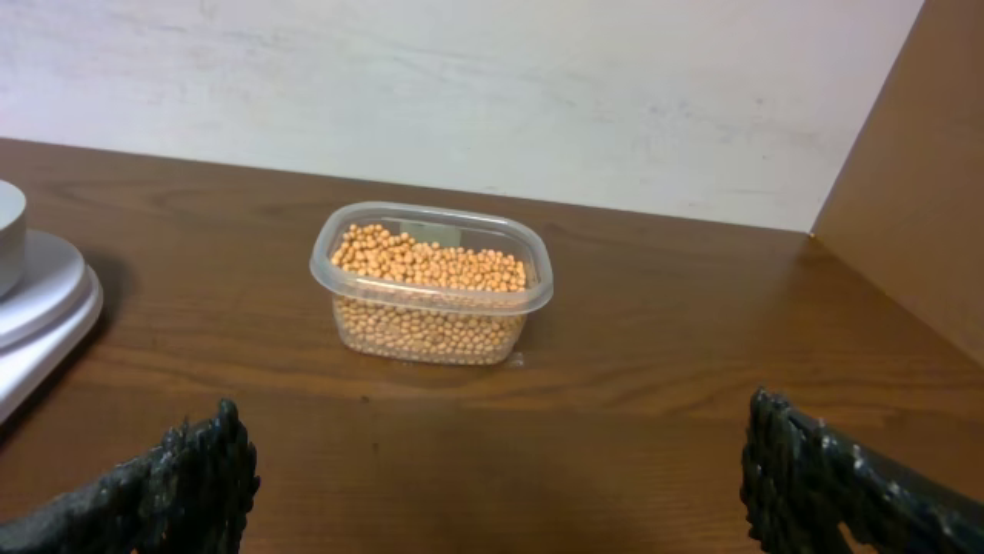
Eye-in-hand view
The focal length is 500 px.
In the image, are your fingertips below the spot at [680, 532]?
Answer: No
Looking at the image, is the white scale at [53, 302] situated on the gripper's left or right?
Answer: Left
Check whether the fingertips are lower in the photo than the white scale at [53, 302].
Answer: Yes
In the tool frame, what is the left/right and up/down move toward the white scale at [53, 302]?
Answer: 256 millimetres left, 64 millimetres down
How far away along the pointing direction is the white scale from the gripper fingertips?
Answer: 183 millimetres
